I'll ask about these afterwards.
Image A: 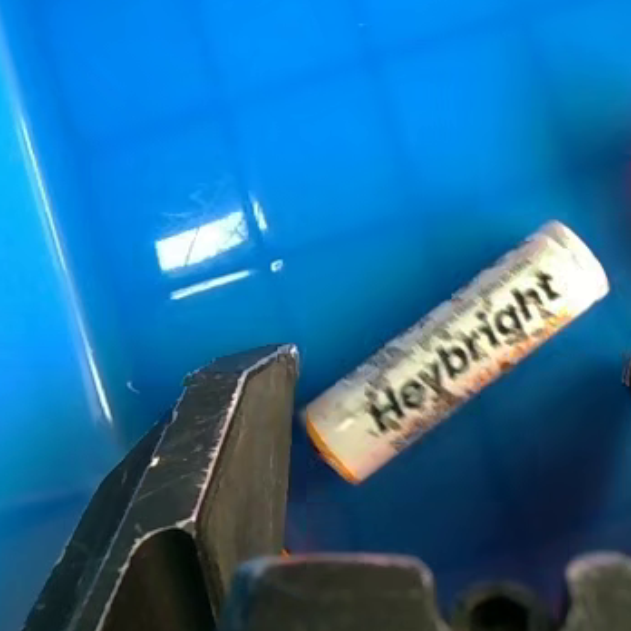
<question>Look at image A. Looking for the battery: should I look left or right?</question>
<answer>Right</answer>
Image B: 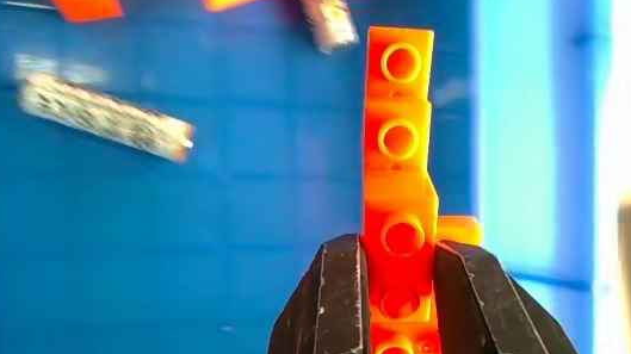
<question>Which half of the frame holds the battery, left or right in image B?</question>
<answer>Left</answer>
